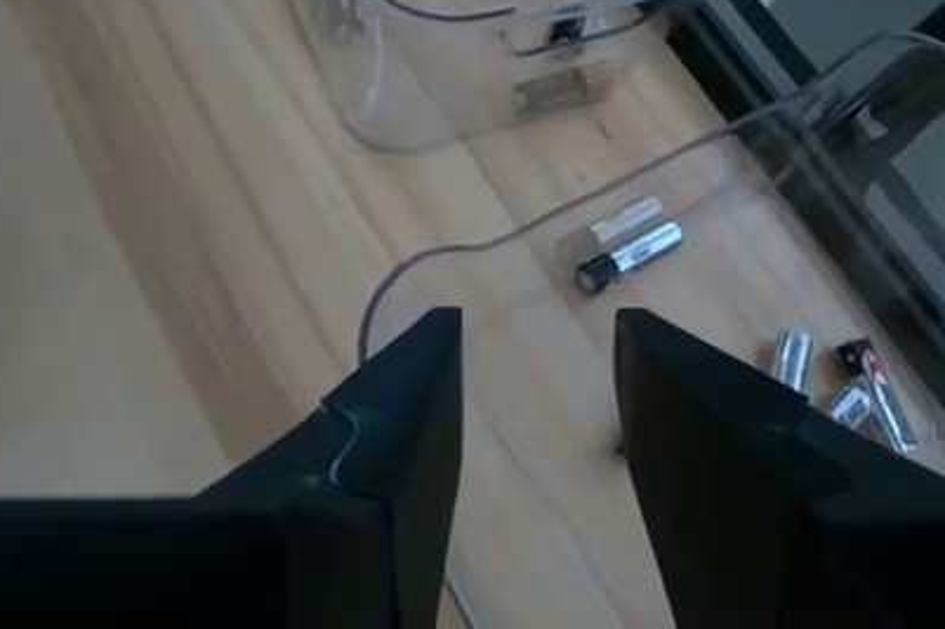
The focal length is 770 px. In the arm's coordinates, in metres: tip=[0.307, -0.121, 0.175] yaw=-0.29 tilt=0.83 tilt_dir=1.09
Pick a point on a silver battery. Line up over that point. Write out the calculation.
Silver battery: at (792, 354)
Spot straight below the gripper: (385, 482)
Offset right in the image ≈ 0.171 m
Offset up in the image ≈ 0.055 m
Image right, in the arm's axes = (cos(yaw), sin(yaw)) = (cos(-0.29), sin(-0.29)) = (0.958, -0.286)
Image up, in the arm's axes = (-sin(yaw), cos(yaw)) = (0.286, 0.958)
Move = offset right · image right + offset up · image up = 0.171 · (0.958, -0.286) + 0.055 · (0.286, 0.958) = (0.180, 0.004) m
New position = tip + move = (0.307, -0.121) + (0.180, 0.004) = (0.487, -0.117) m
Distance to move = √(0.180² + 0.004²) = 0.180 m
Lined up already (within 0.02 m)? 0.180 ≥ 0.02, so no
